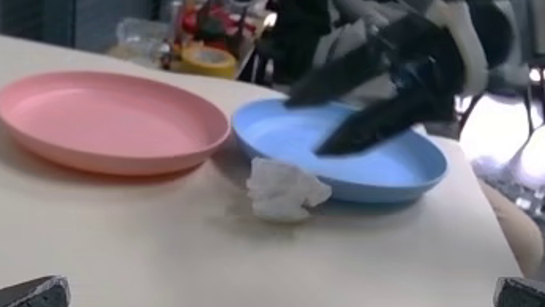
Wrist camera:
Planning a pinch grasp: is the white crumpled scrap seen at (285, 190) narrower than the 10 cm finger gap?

Yes

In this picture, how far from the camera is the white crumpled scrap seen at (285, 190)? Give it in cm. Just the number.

44.8

